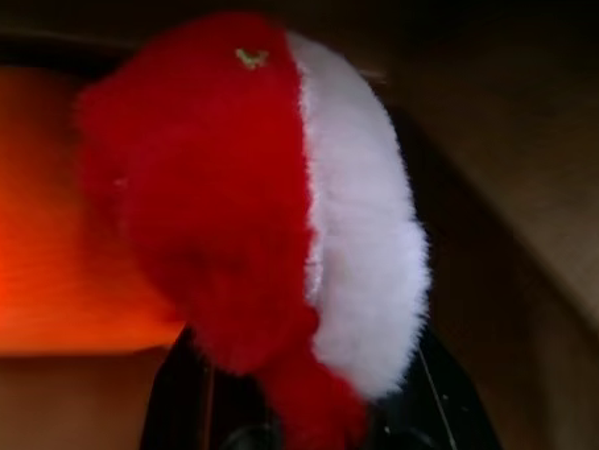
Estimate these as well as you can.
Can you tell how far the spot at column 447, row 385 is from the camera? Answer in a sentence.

In camera coordinates, the spot at column 447, row 385 has a depth of 66 mm.

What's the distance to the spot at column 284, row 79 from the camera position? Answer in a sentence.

The camera sees the spot at column 284, row 79 at a depth of 67 mm.

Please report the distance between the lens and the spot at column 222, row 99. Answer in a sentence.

The spot at column 222, row 99 has a depth from the camera of 63 mm.

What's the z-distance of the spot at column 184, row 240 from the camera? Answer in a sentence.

The spot at column 184, row 240 sits 62 mm from the camera.

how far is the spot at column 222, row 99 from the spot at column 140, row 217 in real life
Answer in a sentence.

Taking depth into account, the spot at column 140, row 217 and the spot at column 222, row 99 are 18 mm apart.

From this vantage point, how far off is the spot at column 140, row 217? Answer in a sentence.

From where the picture was taken, the spot at column 140, row 217 is about 62 mm away.

